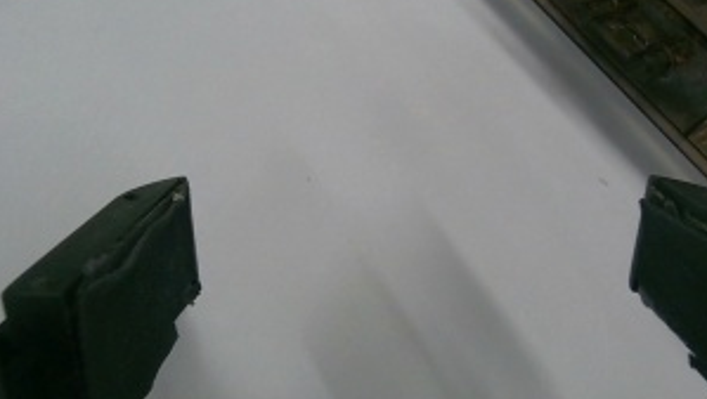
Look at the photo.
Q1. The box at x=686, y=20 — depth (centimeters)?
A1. That's 14.2 centimeters.

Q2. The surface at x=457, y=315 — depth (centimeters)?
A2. That's 14.0 centimeters.

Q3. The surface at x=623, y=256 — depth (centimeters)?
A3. That's 15.1 centimeters.

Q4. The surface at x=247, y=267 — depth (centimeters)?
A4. That's 14.2 centimeters.

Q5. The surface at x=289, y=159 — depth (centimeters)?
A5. That's 15.8 centimeters.

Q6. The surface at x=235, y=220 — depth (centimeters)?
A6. That's 14.8 centimeters.

